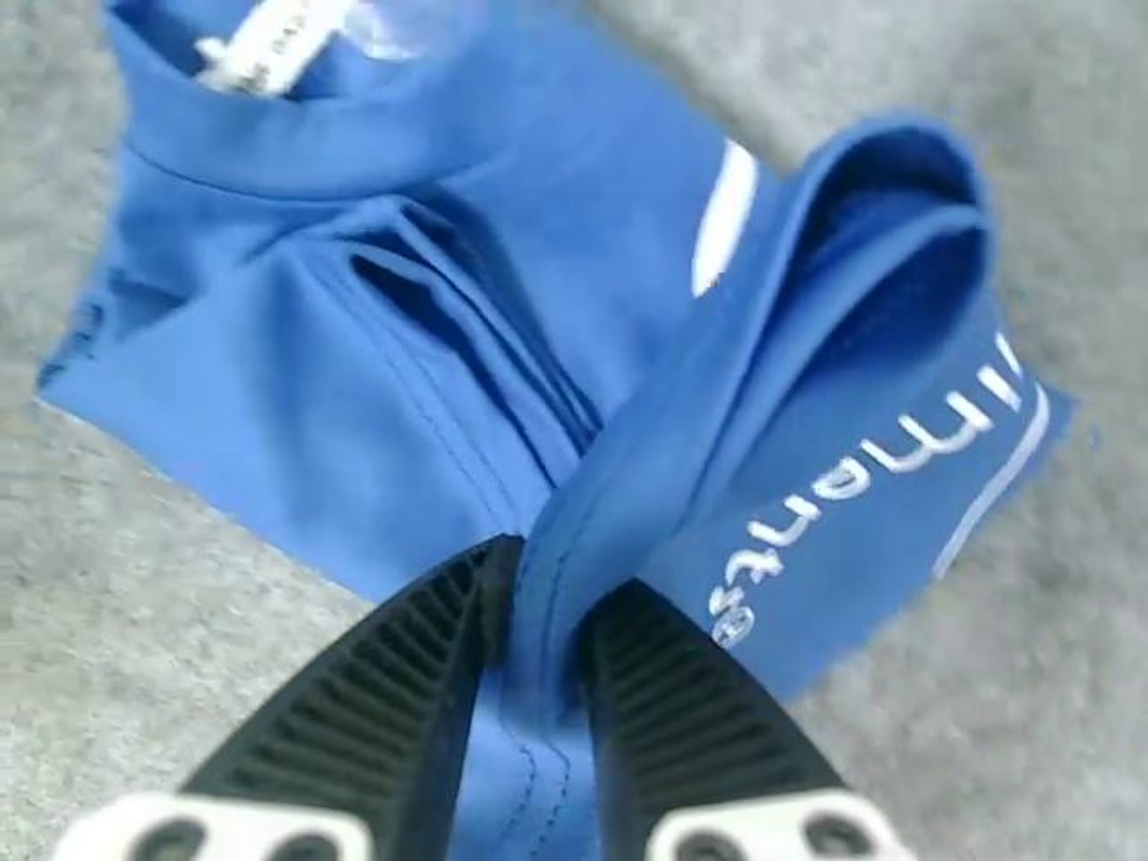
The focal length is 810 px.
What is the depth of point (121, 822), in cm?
7.1
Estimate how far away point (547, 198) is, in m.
0.16
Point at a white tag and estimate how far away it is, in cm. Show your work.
Pixel: (284, 34)
Edges: (196, 48), (323, 48)
Apparent size = 323 − 196 = 127 px
Actual size ≈ 2.3 cm
Depth = focal length × actual size ÷ apparent size = 810 × 2.3 ÷ 127 = 14.7 cm
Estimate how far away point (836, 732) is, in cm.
22.5
